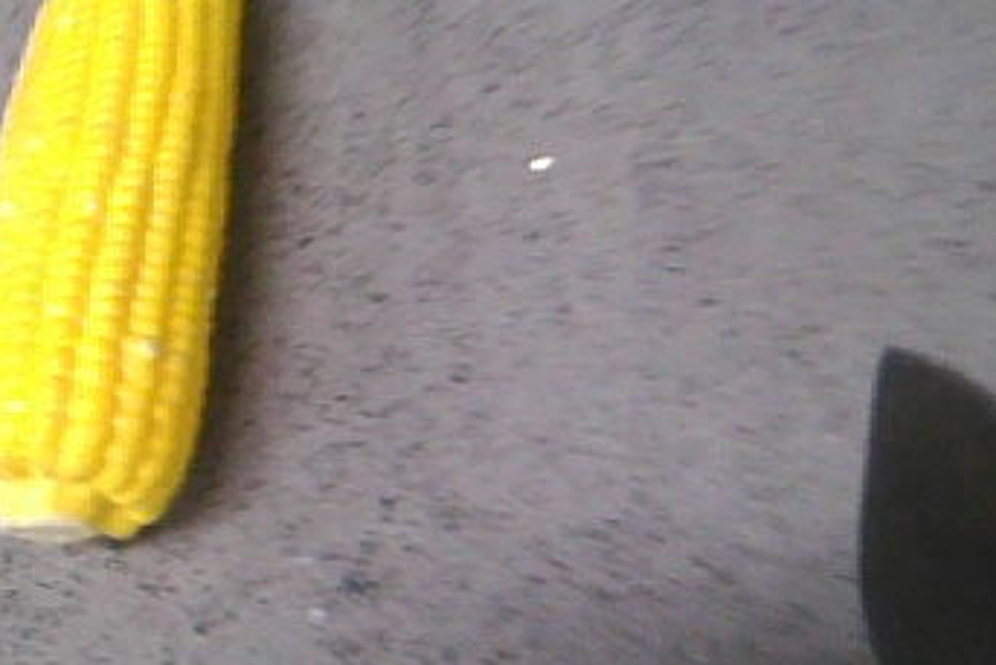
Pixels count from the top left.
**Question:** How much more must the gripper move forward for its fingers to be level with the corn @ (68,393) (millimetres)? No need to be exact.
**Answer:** About 128 millimetres.

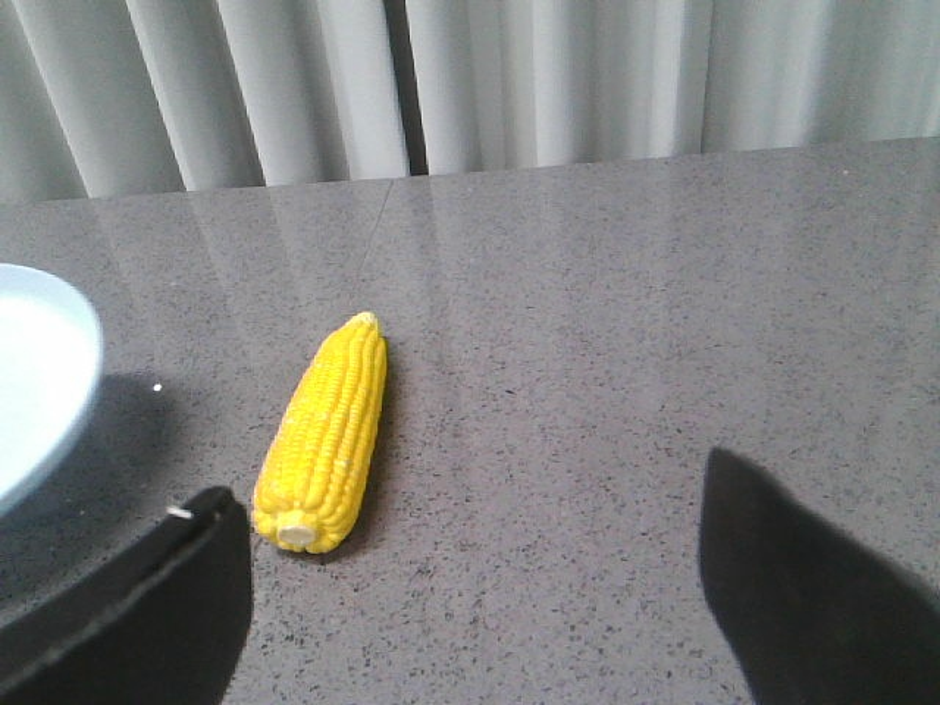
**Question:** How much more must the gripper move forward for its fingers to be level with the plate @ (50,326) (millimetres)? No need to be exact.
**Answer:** About 303 millimetres.

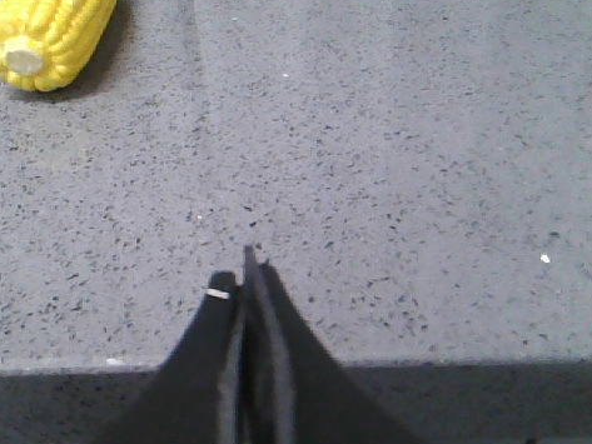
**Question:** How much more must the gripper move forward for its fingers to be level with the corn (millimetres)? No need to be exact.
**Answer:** About 185 millimetres.

